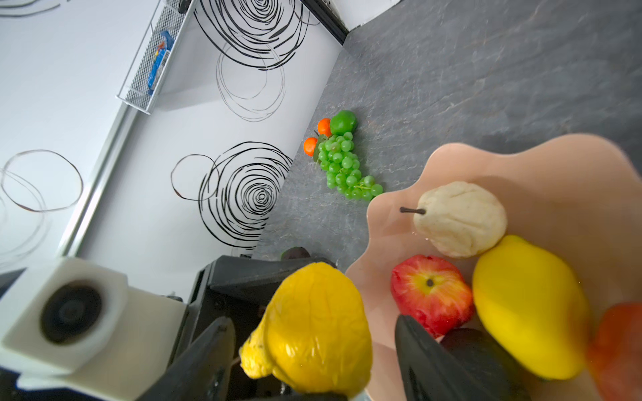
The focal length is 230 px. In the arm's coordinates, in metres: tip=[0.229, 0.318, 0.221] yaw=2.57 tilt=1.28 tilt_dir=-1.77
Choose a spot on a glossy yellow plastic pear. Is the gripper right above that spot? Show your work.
Glossy yellow plastic pear: at (316, 312)
Going straight down, the gripper lands at: (459, 346)
Gap right in the picture ≈ 0.009 m, after correcting for the viewing angle (in raw pixels, the point is left of the landing spot)
Gap up in the picture ≈ 0.003 m
Picture right, in the arm's axes = (cos(yaw), sin(yaw)) = (cos(2.57), sin(2.57)) = (-0.841, 0.541)
Picture up, in the arm's axes = (-sin(yaw), cos(yaw)) = (-0.541, -0.841)
Move = gap right × picture right + gap up × picture up = 0.009 × (-0.841, 0.541) + 0.003 × (-0.541, -0.841) = (-0.009, 0.002) m
Goal = tip + move = (0.229, 0.318) + (-0.009, 0.002) = (0.220, 0.320) m
Distance to move = √((-0.009)² + 0.002²) = 0.009 m
Lined up (within 0.02 m)? 0.009 < 0.02, so yes
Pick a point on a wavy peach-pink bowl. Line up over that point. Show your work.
Wavy peach-pink bowl: at (486, 156)
Going straight down, the gripper lands at: (459, 346)
Gap right in the picture ≈ 0.072 m
Gap up in the picture ≈ 0.137 m
Picture right, in the arm's axes = (cos(yaw), sin(yaw)) = (cos(2.57), sin(2.57)) = (-0.841, 0.541)
Picture up, in the arm's axes = (-sin(yaw), cos(yaw)) = (-0.541, -0.841)
Move = gap right × picture right + gap up × picture up = 0.072 × (-0.841, 0.541) + 0.137 × (-0.541, -0.841) = (-0.135, -0.076) m
Goal = tip + move = (0.229, 0.318) + (-0.135, -0.076) = (0.094, 0.242) m
Distance to move = √((-0.135)² + (-0.076)²) = 0.155 m
Lined up already (within 0.02 m)? 0.155 ≥ 0.02, so no
